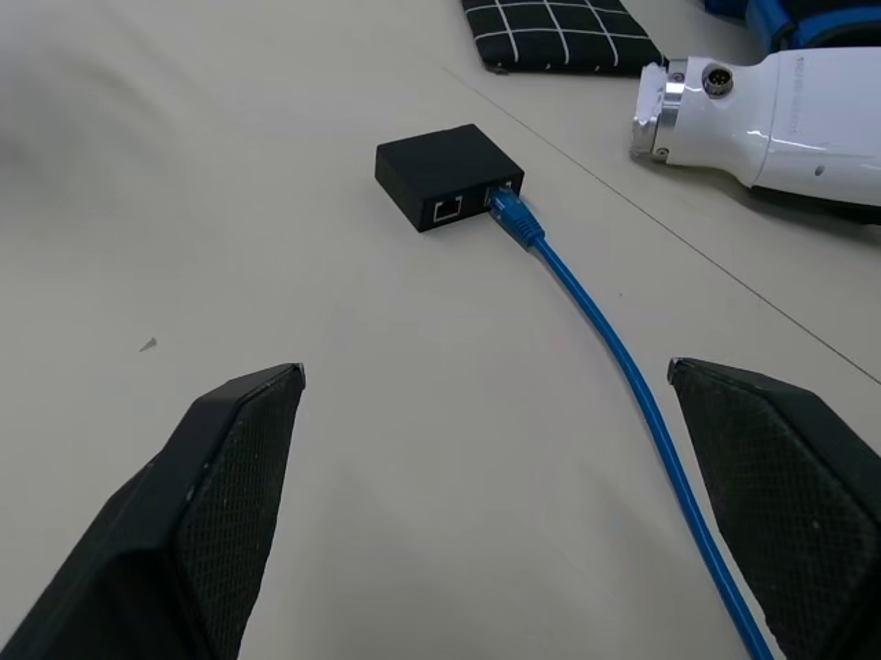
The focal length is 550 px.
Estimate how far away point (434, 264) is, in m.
0.23
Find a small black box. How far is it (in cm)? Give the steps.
Pixel: (438, 175)
Endpoints: (389, 192), (507, 155)
Size in pixels = √((507 - 389)² + (192 - 155)²) = 124 px
Real size ≈ 5.9 cm
Distance = focal length × real size / size in pixels = 550 × 5.9 / 124 = 26.2 cm
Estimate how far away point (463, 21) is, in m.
0.39
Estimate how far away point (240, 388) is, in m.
0.08
